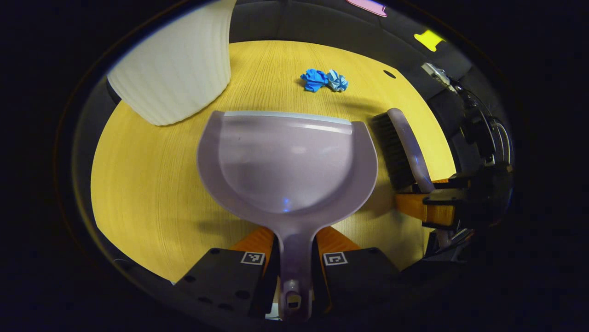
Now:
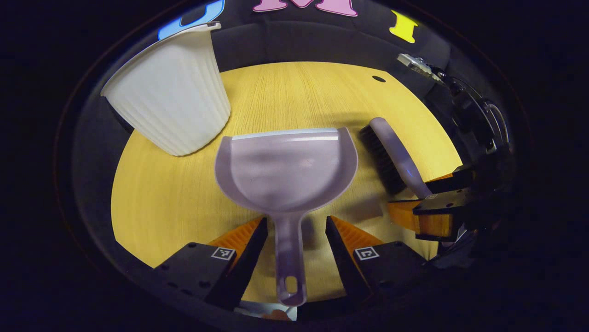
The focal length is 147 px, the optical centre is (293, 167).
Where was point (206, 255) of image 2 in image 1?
on the gripper
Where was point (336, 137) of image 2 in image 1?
moved
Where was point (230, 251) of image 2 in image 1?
on the gripper
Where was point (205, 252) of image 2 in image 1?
on the gripper
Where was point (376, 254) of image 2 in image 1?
on the gripper
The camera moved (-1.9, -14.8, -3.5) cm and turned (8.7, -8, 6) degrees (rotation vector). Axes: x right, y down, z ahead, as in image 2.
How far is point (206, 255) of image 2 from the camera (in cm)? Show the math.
Match in image 1: it moves with the camera, so can't triangulate
Depth: about 6.1 cm
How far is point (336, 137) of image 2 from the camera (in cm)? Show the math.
Match in image 1: it moved, so can't triangulate
Depth: about 18.1 cm
